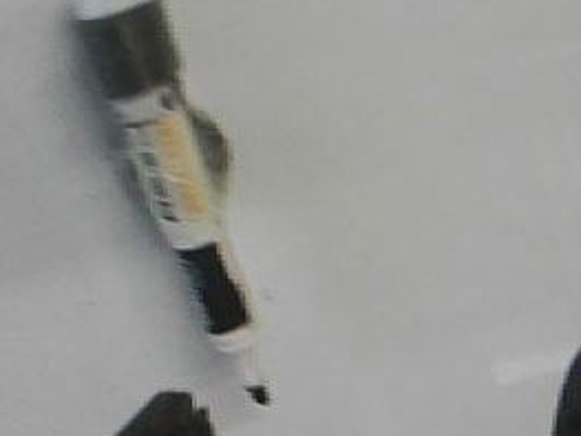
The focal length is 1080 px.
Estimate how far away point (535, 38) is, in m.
0.317
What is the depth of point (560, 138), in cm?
33.2
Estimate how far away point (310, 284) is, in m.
0.334
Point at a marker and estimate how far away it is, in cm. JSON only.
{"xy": [122, 14], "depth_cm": 26.8}
